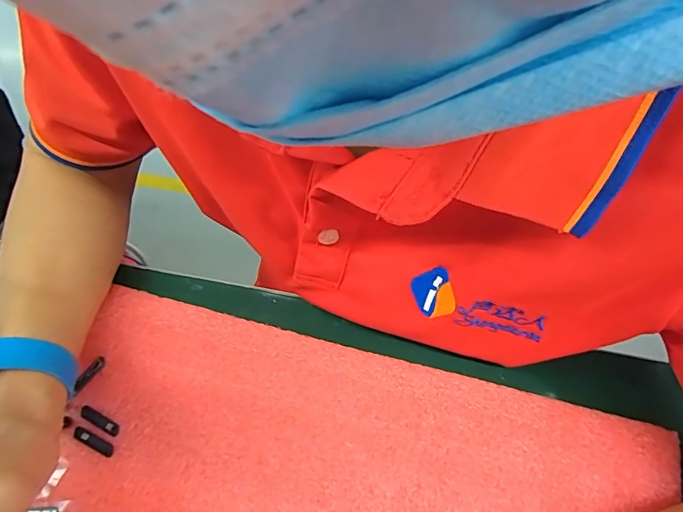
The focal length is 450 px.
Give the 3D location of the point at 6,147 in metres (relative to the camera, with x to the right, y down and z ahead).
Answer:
(-0.570, -0.184, 0.788)

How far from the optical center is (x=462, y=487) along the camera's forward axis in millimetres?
235

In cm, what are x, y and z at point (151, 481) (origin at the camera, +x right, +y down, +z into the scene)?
(-10.4, 12.4, 24.0)

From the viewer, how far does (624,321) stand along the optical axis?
19.9 centimetres

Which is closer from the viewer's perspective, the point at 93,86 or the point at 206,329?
the point at 93,86

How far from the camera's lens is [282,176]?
23.0 cm

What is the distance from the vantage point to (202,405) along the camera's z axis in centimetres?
26.1

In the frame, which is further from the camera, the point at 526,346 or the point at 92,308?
the point at 92,308

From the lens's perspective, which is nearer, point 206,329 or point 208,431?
point 208,431

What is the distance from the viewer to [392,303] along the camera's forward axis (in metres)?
0.257

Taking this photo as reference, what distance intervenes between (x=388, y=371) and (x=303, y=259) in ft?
0.279

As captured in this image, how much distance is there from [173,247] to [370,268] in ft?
1.864

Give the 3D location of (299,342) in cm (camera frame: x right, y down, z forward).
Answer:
(-2.7, 5.5, 28.0)

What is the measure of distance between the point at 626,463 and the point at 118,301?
1.058 feet

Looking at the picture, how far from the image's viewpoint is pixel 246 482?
0.785ft

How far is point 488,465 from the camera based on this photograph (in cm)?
24.0

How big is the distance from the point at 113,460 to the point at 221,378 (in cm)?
7.1

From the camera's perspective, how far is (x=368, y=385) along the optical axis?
265 mm

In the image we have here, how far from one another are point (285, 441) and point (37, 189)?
0.711 ft

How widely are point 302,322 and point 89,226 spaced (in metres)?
0.150

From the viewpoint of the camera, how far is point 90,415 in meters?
0.258
